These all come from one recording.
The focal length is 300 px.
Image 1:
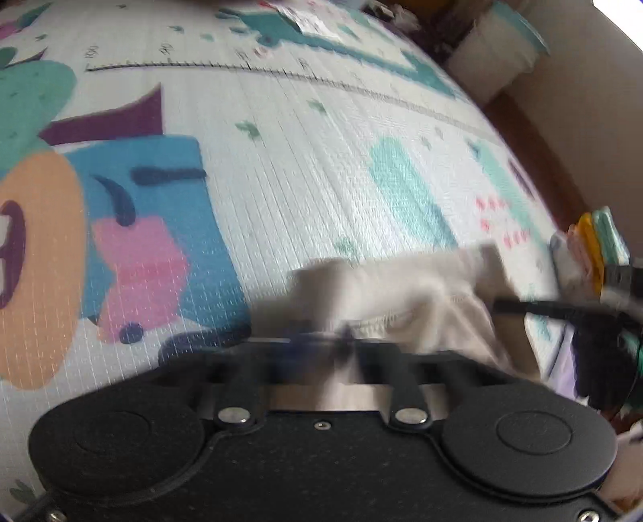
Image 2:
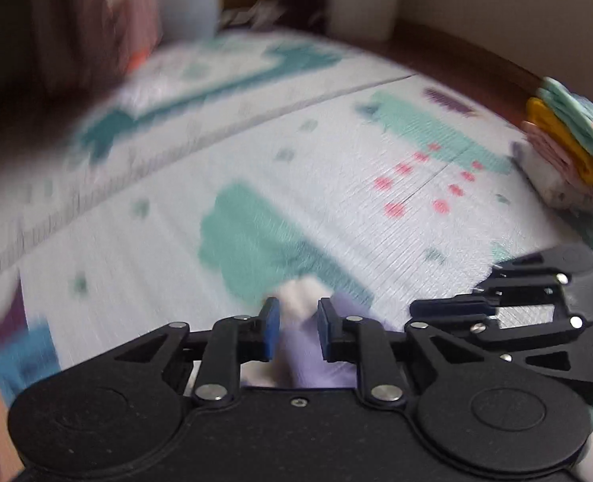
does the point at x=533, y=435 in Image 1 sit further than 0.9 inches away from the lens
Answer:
Yes.
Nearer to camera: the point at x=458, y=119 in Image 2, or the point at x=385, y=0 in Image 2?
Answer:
The point at x=458, y=119 in Image 2.
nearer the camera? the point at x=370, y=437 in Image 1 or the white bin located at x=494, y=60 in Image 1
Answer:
The point at x=370, y=437 in Image 1.
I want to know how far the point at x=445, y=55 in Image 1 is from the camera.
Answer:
Approx. 46.2 inches.
